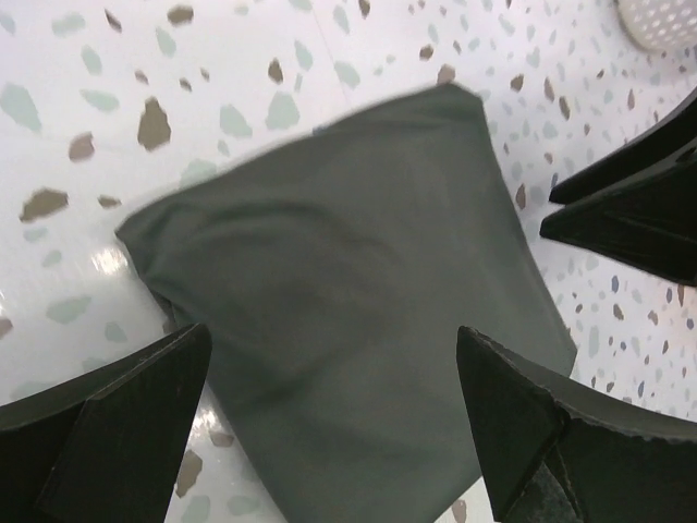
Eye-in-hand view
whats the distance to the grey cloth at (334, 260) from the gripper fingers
around 8.1 cm
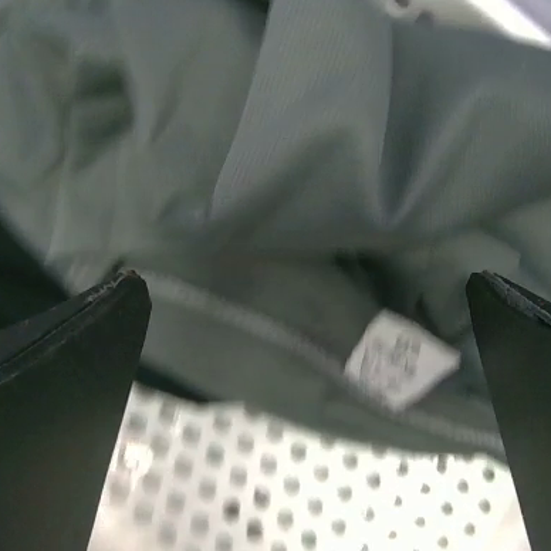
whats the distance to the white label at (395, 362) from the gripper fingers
around 3.7 cm
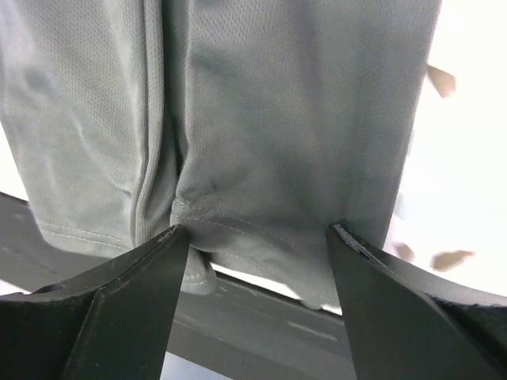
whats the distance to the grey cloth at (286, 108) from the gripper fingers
around 6.0 cm
